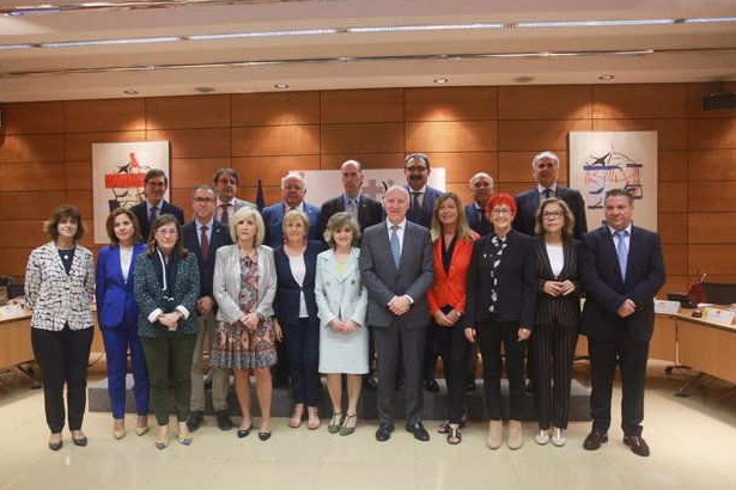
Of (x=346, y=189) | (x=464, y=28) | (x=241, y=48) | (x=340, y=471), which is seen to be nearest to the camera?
(x=340, y=471)

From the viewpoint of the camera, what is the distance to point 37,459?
3483 millimetres

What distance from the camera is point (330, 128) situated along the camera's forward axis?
7664 millimetres

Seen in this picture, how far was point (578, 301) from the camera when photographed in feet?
12.0

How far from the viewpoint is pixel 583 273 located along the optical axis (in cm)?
362

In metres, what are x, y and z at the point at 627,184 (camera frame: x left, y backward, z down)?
(-3.76, -7.52, -0.87)

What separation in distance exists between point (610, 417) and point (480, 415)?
0.97 meters

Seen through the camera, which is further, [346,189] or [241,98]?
[241,98]

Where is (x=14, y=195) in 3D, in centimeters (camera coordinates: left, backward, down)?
(567, -813, -80)

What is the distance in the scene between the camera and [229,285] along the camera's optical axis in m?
3.73

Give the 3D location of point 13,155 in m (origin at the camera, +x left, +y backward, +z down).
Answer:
(5.68, -8.14, -1.43)

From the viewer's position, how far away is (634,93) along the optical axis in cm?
752

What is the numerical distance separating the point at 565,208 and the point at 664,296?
5.00 m

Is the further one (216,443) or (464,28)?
(464,28)

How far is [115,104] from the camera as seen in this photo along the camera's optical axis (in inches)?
312

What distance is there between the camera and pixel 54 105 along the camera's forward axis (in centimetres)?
804

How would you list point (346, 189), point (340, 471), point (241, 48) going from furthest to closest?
point (241, 48)
point (346, 189)
point (340, 471)

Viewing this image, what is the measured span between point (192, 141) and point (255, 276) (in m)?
4.84

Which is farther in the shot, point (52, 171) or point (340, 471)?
point (52, 171)

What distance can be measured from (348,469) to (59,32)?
5449 millimetres

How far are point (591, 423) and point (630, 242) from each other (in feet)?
4.98

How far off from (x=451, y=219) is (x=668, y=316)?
111 inches

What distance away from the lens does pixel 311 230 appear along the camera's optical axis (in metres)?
4.56
